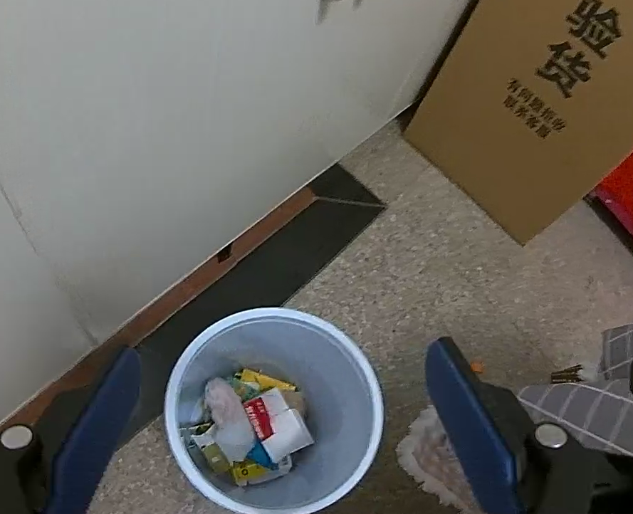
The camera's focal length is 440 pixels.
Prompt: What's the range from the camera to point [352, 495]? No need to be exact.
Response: 68 cm

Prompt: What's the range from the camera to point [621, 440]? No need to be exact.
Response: 27 cm

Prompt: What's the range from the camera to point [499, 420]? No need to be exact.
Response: 8 cm

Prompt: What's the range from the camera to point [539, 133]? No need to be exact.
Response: 84 cm

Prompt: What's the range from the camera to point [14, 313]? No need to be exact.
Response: 36 cm

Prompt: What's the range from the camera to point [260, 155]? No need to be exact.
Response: 58 cm

